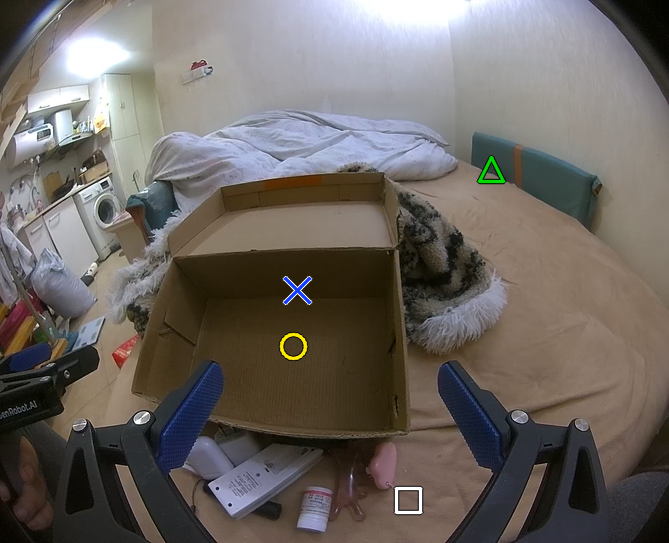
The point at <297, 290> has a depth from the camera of 339mm.
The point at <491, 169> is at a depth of 1106mm.
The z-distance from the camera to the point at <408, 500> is 182mm.
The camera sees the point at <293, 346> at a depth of 323mm.
